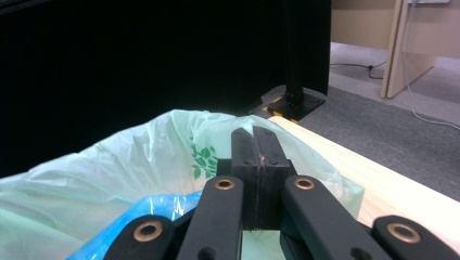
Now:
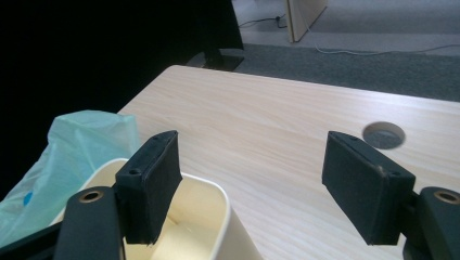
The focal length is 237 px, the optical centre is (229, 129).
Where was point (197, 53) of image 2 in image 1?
[279, 85]
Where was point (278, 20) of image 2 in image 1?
[370, 69]
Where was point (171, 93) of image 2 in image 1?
hidden
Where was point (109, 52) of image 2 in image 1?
[204, 72]
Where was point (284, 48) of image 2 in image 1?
[373, 101]
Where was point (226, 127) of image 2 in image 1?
hidden
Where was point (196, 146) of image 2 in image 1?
hidden
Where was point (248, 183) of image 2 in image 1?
out of view
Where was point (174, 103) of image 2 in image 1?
hidden
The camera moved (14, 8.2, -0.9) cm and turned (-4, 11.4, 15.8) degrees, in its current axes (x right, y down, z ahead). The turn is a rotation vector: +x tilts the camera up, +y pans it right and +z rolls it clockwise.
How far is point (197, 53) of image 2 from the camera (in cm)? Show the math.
Same point in image 1: (279, 85)
Lens distortion: small
Without the rotation = (279, 85) rotated by (4, -11.4, -15.8) degrees = (216, 63)
Shift in x = 216 - 197 = 19 px
Pixels from centre = 216 - 229 = -13 px
Depth = (focal length · move right - pixels from centre · move ahead) / shift = (237 · 14 - (-13) · (-0.9)) / 19 = (3318 - 11.7) / 19 = 3306.3 / 19 = 174.0 cm
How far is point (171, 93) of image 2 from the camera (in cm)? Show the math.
Same point in image 1: hidden, so can't triangulate
Estimated depth ≈ 56.2 cm
